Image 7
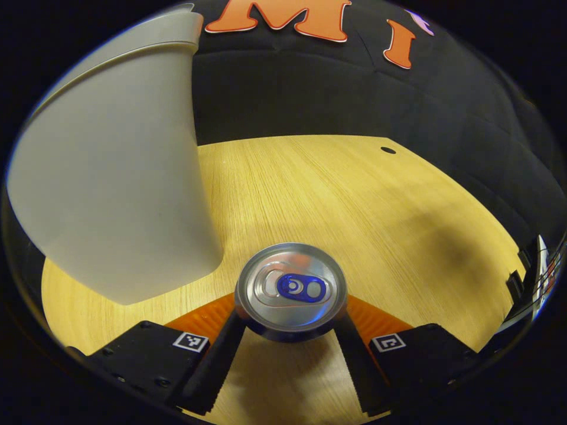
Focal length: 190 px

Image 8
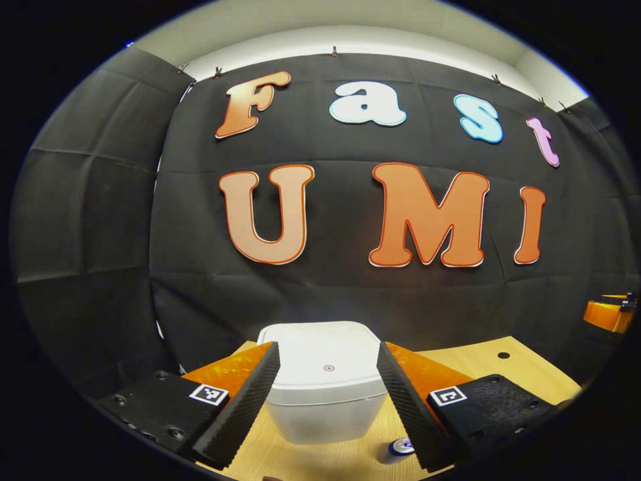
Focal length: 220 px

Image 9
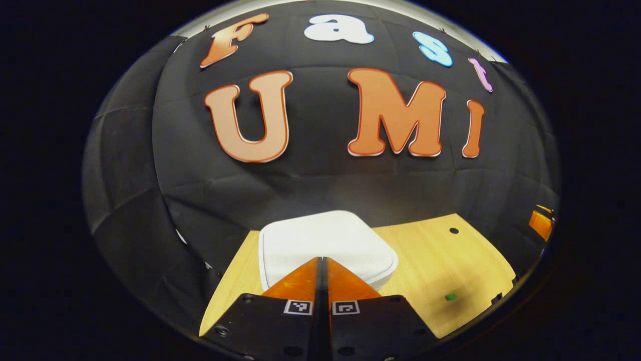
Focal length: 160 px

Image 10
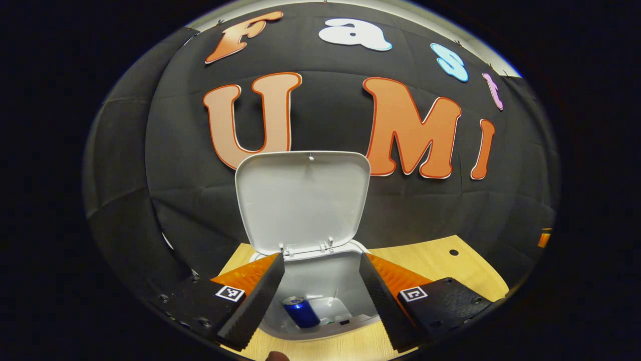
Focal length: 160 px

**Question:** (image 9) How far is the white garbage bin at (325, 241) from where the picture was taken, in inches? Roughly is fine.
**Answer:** 11 inches from the camera.

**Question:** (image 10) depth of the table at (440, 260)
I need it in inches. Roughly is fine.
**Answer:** It's roughly 19 inches from the lens.

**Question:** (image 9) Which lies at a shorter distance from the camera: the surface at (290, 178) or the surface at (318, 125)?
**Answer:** The surface at (318, 125).

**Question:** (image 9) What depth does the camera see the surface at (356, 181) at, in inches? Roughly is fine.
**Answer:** Depth: 21 inches.

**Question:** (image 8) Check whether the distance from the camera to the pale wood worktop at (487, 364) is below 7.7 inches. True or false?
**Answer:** false

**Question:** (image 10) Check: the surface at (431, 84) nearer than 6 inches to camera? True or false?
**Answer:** false

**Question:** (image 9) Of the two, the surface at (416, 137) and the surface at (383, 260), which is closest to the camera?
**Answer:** Pretty sure it's the surface at (383, 260).

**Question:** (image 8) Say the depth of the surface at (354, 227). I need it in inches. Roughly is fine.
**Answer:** The depth is 23 inches.

